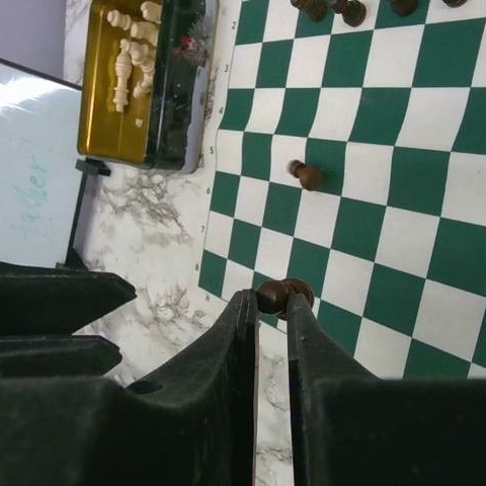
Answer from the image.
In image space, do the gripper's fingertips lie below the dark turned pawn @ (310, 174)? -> Yes.
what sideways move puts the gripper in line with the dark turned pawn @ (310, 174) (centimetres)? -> 2.0 cm to the right.
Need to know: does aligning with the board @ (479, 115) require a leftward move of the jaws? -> No.
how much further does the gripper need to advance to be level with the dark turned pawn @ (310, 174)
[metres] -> ~0.154 m.
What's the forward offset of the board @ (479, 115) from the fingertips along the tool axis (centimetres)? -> ~12.5 cm.
